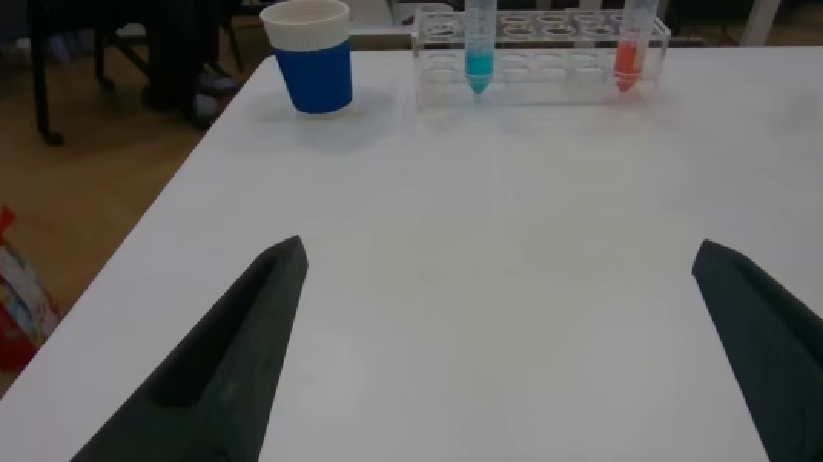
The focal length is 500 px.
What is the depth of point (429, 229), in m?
0.356
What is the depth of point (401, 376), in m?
0.266
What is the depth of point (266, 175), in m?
0.409
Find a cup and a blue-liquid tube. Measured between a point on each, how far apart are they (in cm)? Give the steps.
Cup: pixel (307, 40), depth ≈ 42.1 cm
Blue-liquid tube: pixel (475, 36), depth ≈ 45.2 cm
Difference across the image ≈ 14.5 cm
Depth difference = 45.2 - 42.1 = 3.1 cm
Distance = √(difference across the image² + depth difference²) = √(14.5² + 3.1²) = 14.8 cm
